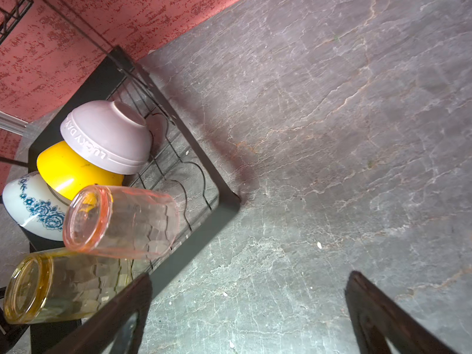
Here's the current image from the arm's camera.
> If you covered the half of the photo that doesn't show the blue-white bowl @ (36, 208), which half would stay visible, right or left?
left
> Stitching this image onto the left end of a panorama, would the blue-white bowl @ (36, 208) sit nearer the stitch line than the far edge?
no
